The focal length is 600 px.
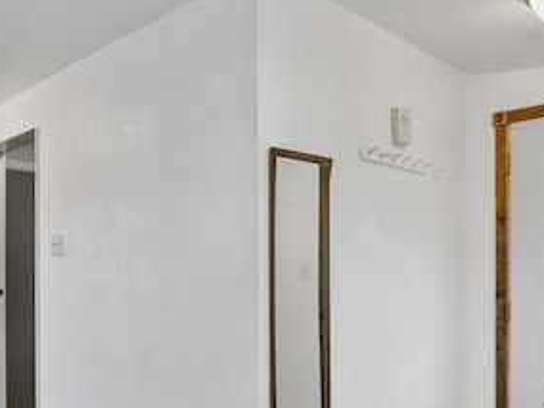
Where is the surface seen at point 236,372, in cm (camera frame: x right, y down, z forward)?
(-14, 65, 227)

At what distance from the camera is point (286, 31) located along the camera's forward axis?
2421mm

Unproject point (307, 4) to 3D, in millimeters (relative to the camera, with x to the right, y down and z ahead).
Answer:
(130, -781, 2530)

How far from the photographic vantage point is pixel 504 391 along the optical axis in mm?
3388

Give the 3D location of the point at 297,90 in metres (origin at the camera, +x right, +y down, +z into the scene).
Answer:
(0.09, -0.44, 2.47)

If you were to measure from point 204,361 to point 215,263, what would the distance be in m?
0.41

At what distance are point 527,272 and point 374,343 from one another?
1.11 m

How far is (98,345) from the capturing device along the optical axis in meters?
2.97

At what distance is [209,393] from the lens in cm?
237

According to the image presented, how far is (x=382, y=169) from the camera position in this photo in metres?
2.94

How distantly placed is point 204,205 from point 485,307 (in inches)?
75.6

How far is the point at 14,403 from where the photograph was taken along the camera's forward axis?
486cm

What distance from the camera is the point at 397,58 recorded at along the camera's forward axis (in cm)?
307

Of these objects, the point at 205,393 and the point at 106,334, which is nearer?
the point at 205,393

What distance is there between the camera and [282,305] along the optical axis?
2326mm

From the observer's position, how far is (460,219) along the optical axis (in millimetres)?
3562

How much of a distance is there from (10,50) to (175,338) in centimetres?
170

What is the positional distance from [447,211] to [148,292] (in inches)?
68.0

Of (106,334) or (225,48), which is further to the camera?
(106,334)

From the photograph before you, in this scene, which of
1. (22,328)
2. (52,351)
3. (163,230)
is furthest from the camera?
(22,328)

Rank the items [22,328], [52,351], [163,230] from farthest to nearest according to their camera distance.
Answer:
1. [22,328]
2. [52,351]
3. [163,230]

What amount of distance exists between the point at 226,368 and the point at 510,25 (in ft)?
6.45

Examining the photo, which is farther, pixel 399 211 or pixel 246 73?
pixel 399 211
